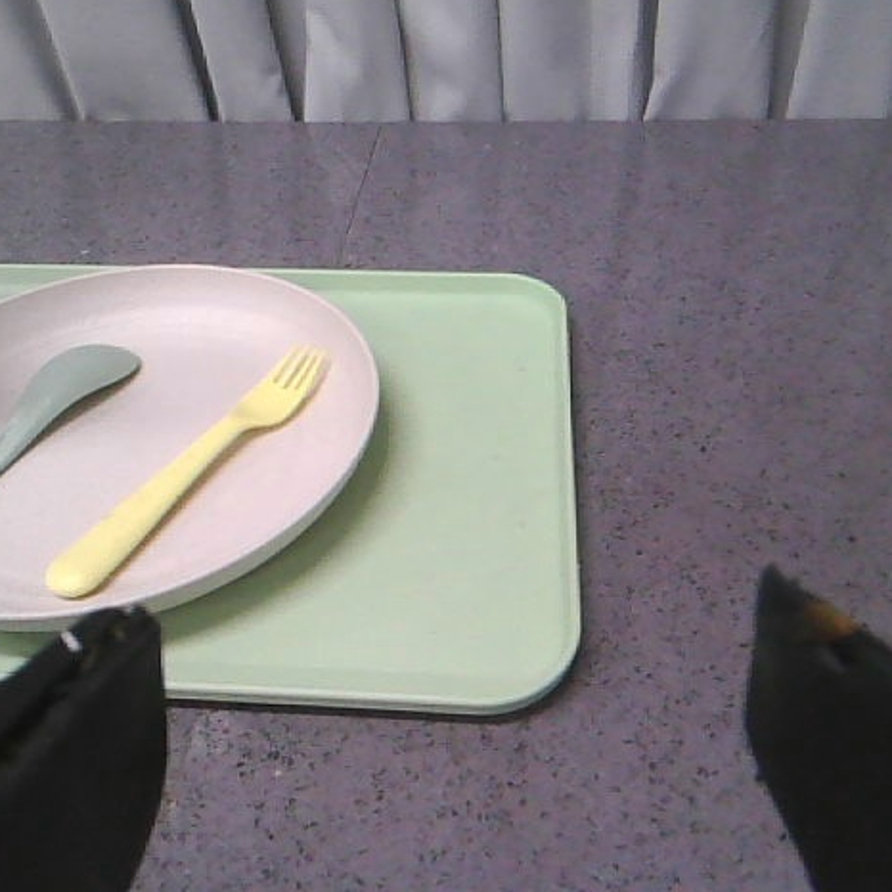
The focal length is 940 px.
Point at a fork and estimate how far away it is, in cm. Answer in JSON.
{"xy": [89, 561], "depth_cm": 35.9}
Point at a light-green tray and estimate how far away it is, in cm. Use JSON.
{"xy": [429, 596], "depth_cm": 35.1}
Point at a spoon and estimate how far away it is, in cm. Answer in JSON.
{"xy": [77, 374], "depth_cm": 43.9}
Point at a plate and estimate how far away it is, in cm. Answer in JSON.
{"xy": [209, 328], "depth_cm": 47.8}
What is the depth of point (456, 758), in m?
0.302
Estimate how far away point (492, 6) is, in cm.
66.3
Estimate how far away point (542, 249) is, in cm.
55.2
